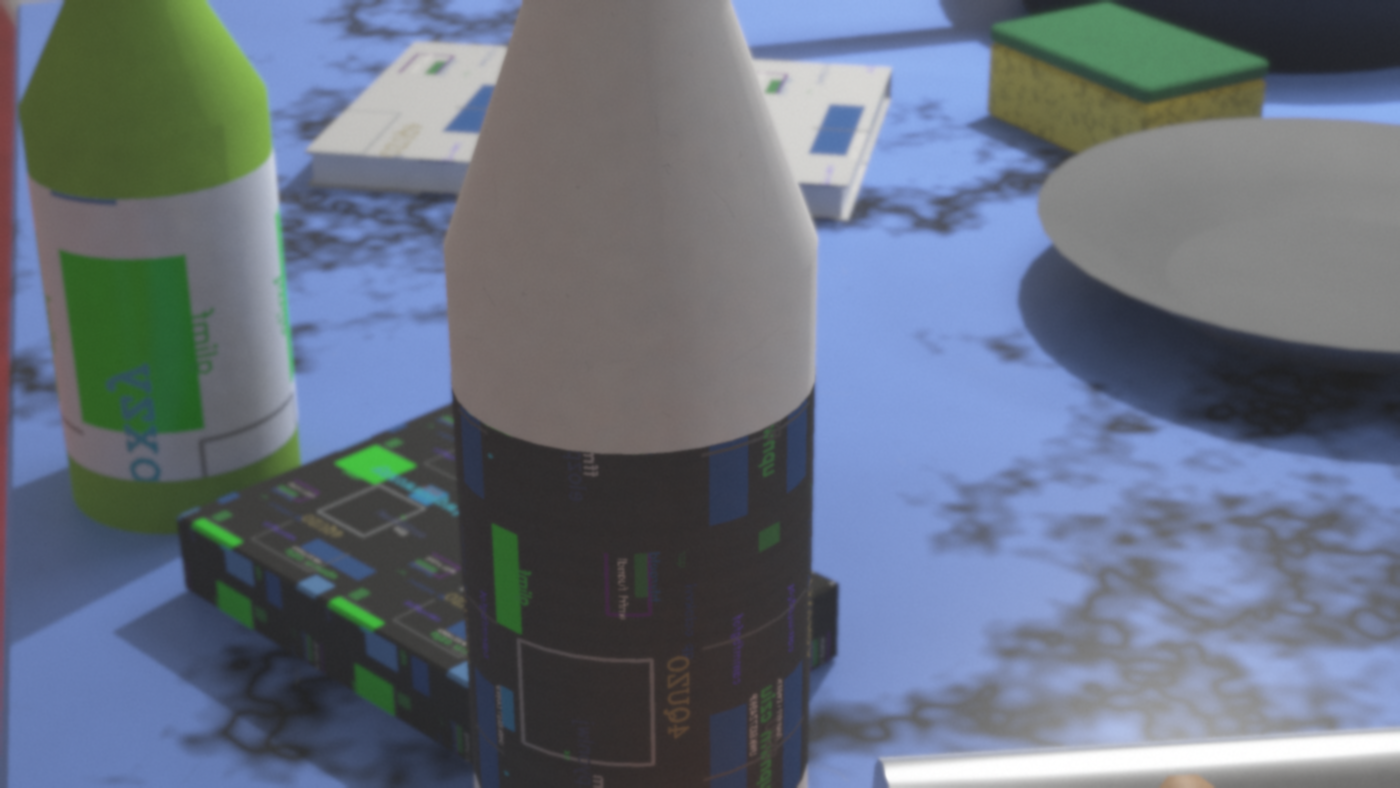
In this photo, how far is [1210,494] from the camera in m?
0.577

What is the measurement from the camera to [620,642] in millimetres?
364

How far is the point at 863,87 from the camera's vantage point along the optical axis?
32.63 inches

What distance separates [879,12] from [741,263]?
634 mm

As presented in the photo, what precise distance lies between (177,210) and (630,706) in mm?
212

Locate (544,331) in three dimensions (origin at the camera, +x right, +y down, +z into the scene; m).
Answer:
(-0.023, -0.009, 0.343)

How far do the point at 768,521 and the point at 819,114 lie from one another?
45.4 cm

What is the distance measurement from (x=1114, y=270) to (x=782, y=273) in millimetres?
339

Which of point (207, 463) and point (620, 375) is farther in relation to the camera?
point (207, 463)

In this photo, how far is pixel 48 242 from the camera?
53.7cm

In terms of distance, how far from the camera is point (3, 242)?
284.3 cm

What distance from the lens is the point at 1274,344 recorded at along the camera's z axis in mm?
624

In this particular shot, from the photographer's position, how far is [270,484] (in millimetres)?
541

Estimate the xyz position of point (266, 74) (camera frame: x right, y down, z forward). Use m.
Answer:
(-0.168, -0.124, 0.887)

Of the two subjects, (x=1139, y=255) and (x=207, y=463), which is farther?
(x=1139, y=255)

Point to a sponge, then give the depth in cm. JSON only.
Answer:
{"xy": [1114, 76], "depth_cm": 77.2}

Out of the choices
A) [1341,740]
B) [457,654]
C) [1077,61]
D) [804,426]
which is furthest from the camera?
[1077,61]

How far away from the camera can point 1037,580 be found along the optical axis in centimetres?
53.9
